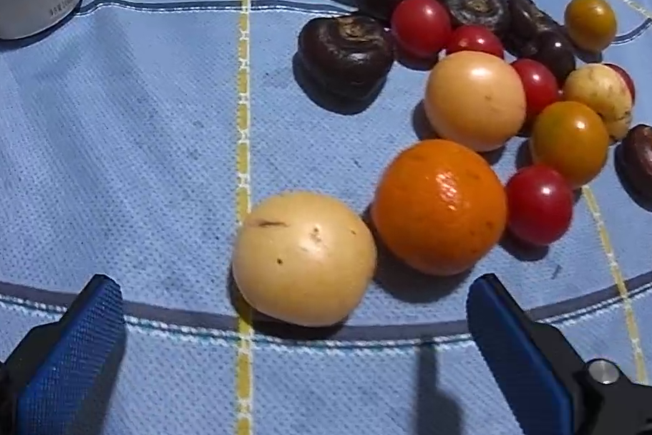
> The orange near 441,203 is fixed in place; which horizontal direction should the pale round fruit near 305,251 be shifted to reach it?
right
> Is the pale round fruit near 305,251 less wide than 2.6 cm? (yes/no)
no
